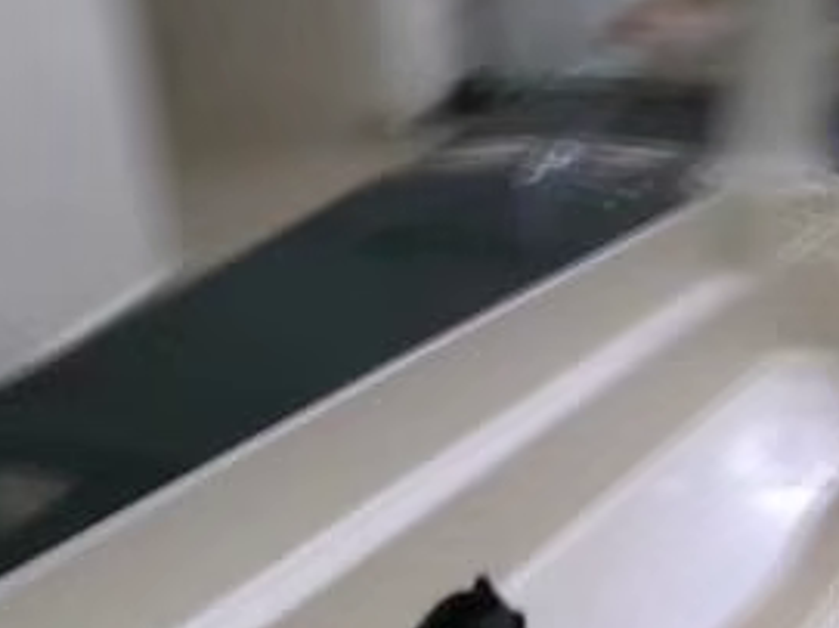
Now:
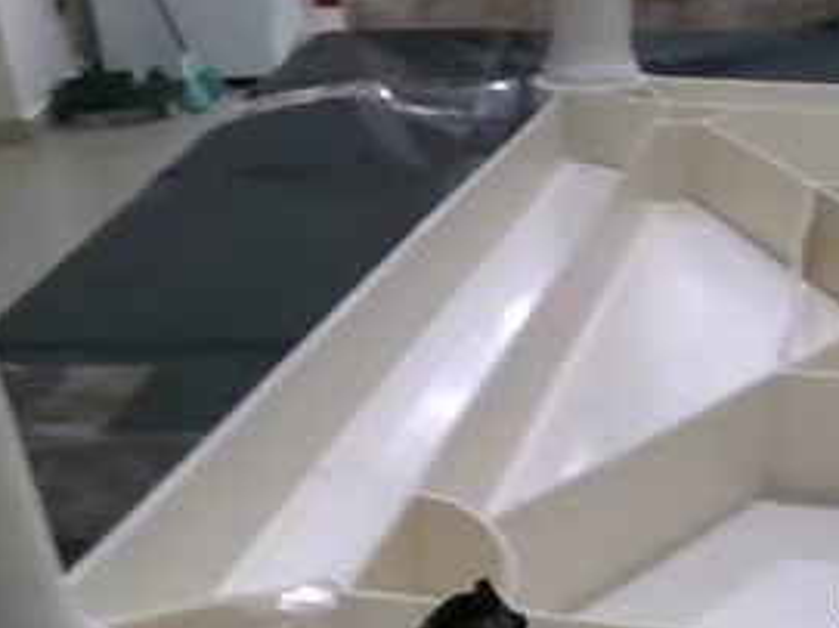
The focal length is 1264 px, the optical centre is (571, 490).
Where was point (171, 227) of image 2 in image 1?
[239, 295]
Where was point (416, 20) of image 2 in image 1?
[701, 67]
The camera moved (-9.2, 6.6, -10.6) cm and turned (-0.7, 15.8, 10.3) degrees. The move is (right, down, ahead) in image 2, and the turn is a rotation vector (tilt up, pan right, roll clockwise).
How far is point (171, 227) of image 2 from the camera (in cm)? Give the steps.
Match in image 1: (239, 295)
Lens distortion: small
Without the rotation = (239, 295) rotated by (0.7, -15.8, -10.3) degrees = (-210, 358)
Shift in x = -210 - 171 = -381 px
Pixels from centre = -210 - 571 = -781 px
Depth = (focal length · move right - pixels from centre · move ahead) / shift = (1264 · (-9.2) - (-781) · (-10.6)) / (-381) = (-11628.8 - 8278.6) / (-381) = -19907.4 / (-381) = 52.3 cm
